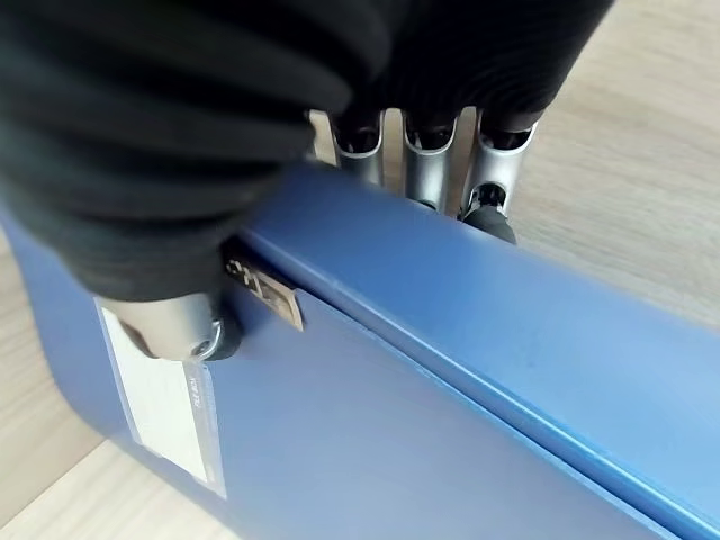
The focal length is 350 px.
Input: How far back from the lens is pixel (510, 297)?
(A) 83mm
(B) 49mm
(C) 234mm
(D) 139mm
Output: (A)
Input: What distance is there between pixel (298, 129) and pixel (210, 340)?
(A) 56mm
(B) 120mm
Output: (A)
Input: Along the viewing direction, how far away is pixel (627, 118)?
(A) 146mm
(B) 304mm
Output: (A)
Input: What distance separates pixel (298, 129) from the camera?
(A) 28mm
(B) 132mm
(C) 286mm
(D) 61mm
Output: (D)
